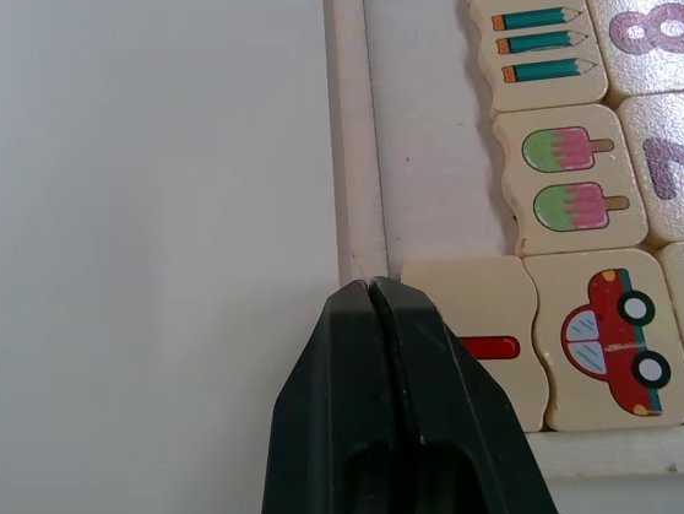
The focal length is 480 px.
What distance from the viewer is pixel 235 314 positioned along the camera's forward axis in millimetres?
109

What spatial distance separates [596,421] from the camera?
0.310 ft

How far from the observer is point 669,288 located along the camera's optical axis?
3.97 inches

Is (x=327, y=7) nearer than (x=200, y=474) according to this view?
No

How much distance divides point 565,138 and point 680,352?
0.168 ft

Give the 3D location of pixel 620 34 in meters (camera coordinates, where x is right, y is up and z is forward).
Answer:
(0.069, 0.055, 0.118)

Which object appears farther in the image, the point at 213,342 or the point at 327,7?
the point at 327,7

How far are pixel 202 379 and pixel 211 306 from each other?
16 millimetres

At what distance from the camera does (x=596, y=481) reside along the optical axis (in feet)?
0.308

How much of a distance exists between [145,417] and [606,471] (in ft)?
0.309

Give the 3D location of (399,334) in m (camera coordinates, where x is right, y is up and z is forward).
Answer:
(0.009, -0.012, 0.076)

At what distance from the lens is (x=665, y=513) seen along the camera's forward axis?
0.302 feet

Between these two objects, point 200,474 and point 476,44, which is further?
point 476,44

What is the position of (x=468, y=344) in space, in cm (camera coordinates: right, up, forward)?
(2.6, -1.8, 10.0)

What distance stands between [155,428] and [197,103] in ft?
0.268

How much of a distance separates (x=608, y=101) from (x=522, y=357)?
0.219 feet

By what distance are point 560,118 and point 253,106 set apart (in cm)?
7.6

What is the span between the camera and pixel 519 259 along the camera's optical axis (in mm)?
105

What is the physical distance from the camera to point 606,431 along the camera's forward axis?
0.313ft

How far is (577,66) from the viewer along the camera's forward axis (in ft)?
0.383

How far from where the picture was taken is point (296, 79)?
4.95 inches
